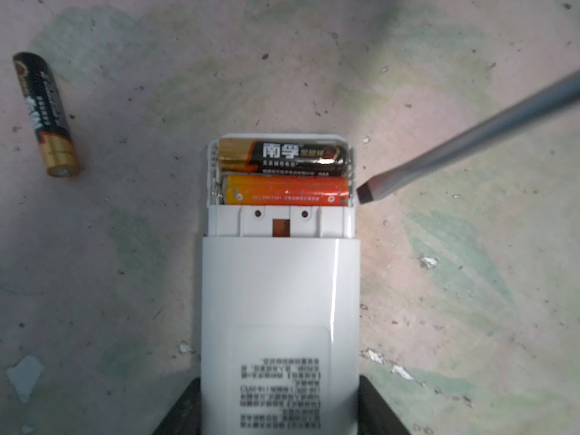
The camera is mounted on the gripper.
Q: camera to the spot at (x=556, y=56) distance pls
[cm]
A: Relative to the camera, the spot at (x=556, y=56) sits at a depth of 11.4cm.
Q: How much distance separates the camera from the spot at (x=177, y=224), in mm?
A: Seen from the camera, the spot at (x=177, y=224) lies at a depth of 99mm.
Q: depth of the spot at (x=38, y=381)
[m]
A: Along the camera's viewing axis, the spot at (x=38, y=381) is 0.089m out.
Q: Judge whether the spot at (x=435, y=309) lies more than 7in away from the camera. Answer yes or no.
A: No.
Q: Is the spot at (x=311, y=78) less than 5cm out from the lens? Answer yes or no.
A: No.
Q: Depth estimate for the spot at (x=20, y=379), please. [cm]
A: Looking through the camera, the spot at (x=20, y=379) is about 8.9cm away.
